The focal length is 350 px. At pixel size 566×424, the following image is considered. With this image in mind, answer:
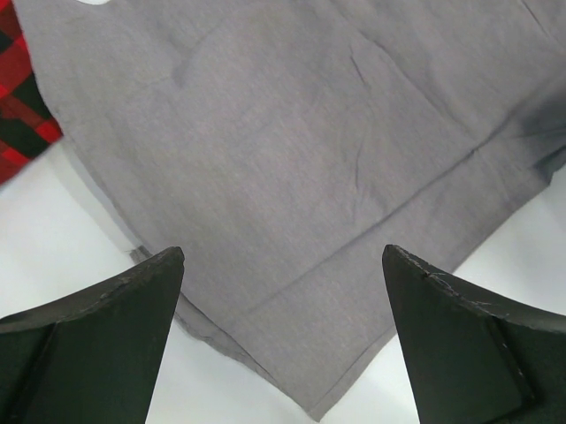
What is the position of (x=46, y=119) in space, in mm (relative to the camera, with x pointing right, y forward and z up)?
(-224, 320, 89)

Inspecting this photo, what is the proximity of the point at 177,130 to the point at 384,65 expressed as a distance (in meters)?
0.22

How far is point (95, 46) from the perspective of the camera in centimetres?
32.7

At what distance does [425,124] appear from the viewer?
0.35 m

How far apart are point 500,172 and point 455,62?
4.83 inches

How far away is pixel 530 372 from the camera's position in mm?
61

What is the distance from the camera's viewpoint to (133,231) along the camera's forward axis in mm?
315

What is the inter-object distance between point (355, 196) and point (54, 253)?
0.979 ft

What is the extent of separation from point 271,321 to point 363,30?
30.8 centimetres

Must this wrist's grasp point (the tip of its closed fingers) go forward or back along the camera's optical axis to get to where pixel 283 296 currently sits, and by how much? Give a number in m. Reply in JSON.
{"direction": "forward", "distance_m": 0.179}

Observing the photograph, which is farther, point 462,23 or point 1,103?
point 462,23

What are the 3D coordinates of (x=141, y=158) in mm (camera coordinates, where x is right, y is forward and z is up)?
(-138, 330, 54)

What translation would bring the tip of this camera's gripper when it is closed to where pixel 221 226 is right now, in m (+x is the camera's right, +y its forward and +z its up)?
(-0.060, 0.183, 0.006)

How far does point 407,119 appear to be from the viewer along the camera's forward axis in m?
0.35

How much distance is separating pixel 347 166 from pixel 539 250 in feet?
0.68

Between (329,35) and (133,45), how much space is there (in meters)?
0.20

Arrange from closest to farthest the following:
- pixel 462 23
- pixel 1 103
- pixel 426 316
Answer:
1. pixel 426 316
2. pixel 1 103
3. pixel 462 23

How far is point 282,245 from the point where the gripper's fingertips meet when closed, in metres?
0.18

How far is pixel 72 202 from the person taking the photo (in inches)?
13.29

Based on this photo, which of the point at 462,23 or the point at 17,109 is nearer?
the point at 17,109

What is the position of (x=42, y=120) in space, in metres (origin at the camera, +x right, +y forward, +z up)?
(-0.226, 0.318, 0.088)

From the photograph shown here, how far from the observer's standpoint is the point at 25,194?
33.8 centimetres

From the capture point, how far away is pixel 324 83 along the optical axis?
0.35m

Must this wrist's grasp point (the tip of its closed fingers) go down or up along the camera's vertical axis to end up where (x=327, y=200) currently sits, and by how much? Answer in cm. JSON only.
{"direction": "up", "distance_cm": 3.2}

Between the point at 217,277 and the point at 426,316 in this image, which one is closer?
the point at 426,316

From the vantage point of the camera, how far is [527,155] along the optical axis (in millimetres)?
347

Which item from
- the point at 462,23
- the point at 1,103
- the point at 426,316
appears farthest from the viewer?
the point at 462,23
